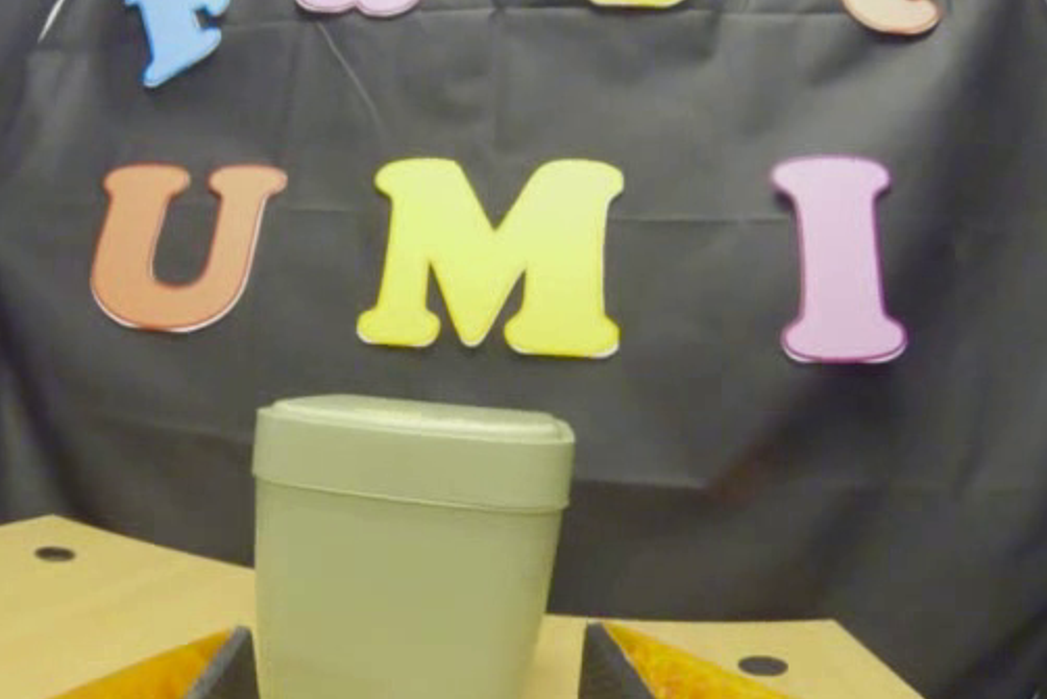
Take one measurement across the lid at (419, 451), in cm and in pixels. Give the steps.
True size ≈ 18.7 cm
Endpoints: (257, 437), (570, 465)
Size in the image = √((570 − 257)² + (465 − 437)²) = 314 px
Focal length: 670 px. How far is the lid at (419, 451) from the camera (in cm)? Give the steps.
Distance from the camera = focal length × true size / size in the image = 670 × 18.7 / 314 = 39.9 cm
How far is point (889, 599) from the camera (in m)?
0.65
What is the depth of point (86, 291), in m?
0.96
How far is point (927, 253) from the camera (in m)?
0.66
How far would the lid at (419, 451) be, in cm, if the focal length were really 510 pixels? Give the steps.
Distance from the camera = focal length × true size / size in the image = 510 × 18.7 / 314 = 30.4 cm
